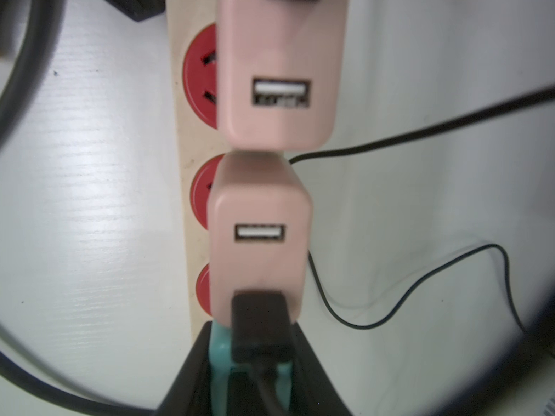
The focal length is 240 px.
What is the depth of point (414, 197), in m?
0.140
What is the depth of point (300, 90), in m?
0.052
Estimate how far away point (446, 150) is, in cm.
13.3
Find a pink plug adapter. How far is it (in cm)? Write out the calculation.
Location: (281, 36)
Edges: (217, 71), (340, 71)
Span in the image = 340 − 217 = 123 px
Physical span ≈ 2.7 cm
Distance = focal length × physical span ÷ span in the image = 240 × 2.7 ÷ 123 = 5.3 cm
